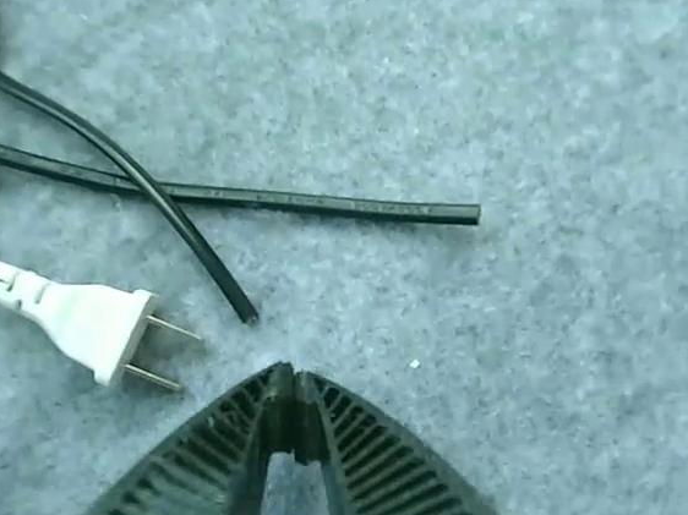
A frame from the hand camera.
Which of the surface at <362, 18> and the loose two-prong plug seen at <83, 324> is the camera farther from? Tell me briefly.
It's the surface at <362, 18>.

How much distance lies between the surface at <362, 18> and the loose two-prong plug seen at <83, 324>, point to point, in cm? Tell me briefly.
About 11.0 cm.

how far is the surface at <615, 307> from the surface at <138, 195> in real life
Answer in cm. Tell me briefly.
12.6 cm or so.

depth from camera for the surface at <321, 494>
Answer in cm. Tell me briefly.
It's 13.2 cm away.

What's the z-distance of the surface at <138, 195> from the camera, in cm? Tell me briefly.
About 14.8 cm.

